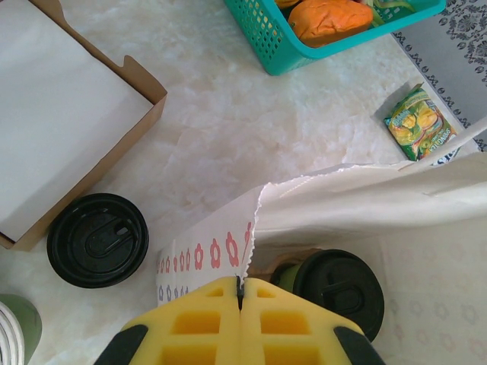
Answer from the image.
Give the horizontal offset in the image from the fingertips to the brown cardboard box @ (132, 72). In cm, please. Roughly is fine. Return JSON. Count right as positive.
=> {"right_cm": -12}
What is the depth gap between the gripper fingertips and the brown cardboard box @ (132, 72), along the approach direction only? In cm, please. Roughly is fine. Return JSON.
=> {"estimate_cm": 28}
